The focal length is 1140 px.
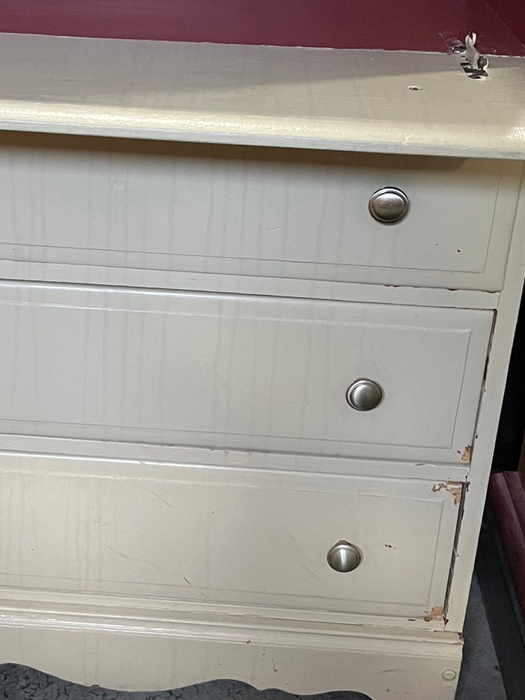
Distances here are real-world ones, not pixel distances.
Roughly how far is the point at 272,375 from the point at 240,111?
0.38 m

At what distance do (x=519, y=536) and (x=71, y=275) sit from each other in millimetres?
842

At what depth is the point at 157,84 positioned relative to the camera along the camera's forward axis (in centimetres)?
106

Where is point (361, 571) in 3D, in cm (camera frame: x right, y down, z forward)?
(12, 27, 143)

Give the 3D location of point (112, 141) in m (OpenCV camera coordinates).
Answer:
(-0.16, -0.22, 1.18)

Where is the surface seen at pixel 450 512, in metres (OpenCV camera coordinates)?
(0.22, 0.19, 1.39)

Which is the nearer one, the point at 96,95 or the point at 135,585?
the point at 96,95

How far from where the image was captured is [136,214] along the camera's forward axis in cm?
121

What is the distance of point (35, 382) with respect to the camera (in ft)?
4.29

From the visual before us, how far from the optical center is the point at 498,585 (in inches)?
70.3

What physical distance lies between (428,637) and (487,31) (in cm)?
74

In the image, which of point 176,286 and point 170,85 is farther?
point 176,286

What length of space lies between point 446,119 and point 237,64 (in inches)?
9.4

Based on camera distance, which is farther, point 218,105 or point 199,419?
point 199,419

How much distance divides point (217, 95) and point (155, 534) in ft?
1.95

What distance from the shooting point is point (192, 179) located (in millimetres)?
1197

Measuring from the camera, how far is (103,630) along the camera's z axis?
1.46 metres

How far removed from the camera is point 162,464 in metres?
1.36

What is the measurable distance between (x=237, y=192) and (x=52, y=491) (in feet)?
1.46

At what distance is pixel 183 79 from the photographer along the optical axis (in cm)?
108

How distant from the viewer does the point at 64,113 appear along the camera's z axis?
38.9 inches
